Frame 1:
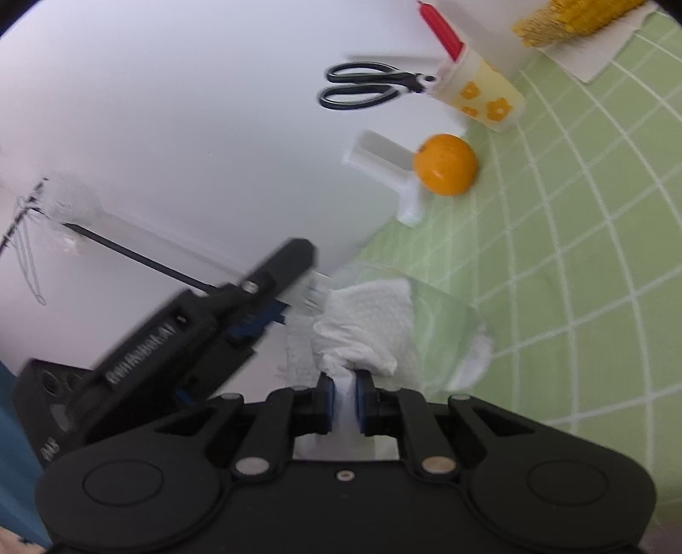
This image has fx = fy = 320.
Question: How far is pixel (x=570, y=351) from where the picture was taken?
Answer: 12.1 cm

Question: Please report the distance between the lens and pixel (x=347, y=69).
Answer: 28.2 cm

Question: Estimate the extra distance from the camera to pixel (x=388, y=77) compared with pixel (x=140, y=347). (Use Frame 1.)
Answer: 16.0 cm

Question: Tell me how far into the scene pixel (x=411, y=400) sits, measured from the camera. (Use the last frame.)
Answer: 8.8 cm

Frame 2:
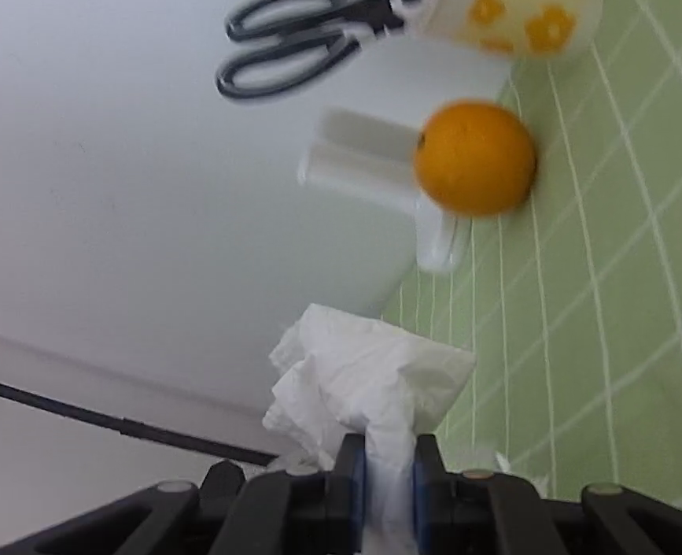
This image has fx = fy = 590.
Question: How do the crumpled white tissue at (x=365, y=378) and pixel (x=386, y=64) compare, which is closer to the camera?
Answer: the crumpled white tissue at (x=365, y=378)

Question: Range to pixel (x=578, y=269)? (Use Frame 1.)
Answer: 13.2 cm

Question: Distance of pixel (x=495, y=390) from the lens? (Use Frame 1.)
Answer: 16.0 cm

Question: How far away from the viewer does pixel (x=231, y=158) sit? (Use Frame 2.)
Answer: 43.9 cm

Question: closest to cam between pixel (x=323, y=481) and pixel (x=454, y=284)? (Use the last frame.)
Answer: pixel (x=323, y=481)

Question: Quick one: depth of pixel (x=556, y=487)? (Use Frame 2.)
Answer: 18.6 cm

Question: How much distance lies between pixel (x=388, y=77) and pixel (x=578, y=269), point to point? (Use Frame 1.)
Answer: 24.6 cm

